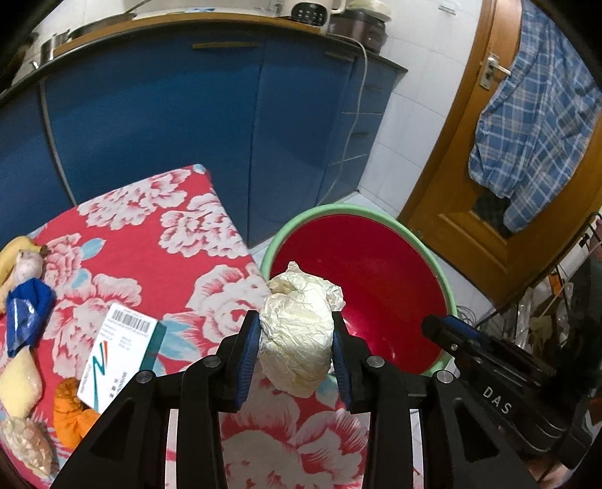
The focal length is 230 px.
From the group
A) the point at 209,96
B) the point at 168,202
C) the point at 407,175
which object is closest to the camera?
the point at 168,202

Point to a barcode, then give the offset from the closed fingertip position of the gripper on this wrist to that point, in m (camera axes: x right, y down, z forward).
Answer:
[131,319], offset (-0.125, 0.013, 0.010)

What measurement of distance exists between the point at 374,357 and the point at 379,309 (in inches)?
14.04

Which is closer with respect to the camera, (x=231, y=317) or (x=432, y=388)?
(x=432, y=388)

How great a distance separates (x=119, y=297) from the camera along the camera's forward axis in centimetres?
16.7

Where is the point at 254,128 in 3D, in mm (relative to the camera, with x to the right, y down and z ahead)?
(-106, -334, 527)

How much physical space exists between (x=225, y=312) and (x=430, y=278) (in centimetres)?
27.0

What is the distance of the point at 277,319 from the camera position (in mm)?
105

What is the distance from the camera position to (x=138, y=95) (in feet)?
0.879

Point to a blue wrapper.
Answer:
(26, 316)

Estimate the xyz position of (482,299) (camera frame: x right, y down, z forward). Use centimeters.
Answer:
(100.2, 22.7, 93.9)

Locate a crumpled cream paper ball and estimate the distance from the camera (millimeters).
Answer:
(297,335), 99 millimeters

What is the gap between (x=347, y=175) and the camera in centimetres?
108.5

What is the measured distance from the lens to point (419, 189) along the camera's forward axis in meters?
0.988

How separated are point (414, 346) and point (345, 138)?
830 millimetres

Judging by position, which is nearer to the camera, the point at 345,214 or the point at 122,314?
the point at 122,314

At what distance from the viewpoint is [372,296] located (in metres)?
0.408

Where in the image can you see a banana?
[11,256]

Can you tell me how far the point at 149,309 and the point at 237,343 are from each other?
0.130m

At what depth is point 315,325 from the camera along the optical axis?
0.330ft

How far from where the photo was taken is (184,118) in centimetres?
37.7
